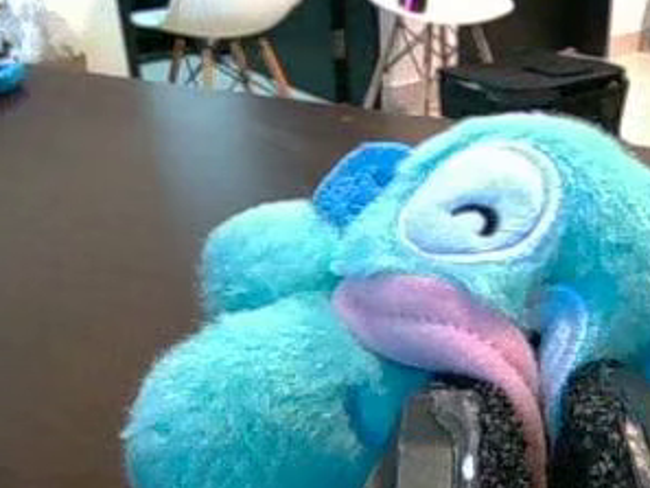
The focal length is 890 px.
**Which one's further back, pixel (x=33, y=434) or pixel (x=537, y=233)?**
pixel (x=33, y=434)

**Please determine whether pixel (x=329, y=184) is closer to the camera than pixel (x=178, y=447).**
Nope

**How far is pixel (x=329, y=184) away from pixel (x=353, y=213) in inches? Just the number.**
0.4

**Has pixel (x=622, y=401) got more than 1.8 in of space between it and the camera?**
Yep

